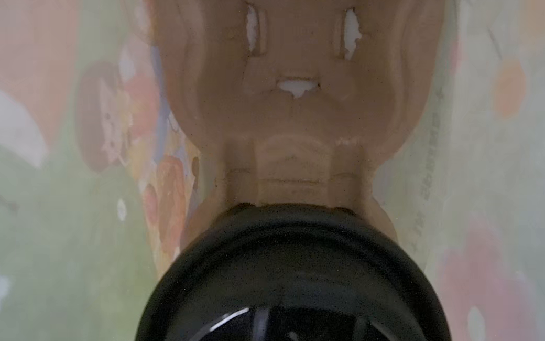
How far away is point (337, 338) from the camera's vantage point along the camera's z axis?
85mm

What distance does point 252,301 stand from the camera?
0.084 m

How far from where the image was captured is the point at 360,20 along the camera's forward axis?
151 mm

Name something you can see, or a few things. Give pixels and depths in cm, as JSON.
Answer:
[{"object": "brown carrier", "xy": [299, 12], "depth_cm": 15.4}]

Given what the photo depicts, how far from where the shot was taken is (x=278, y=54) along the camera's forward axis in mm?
156

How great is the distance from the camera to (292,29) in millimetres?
155
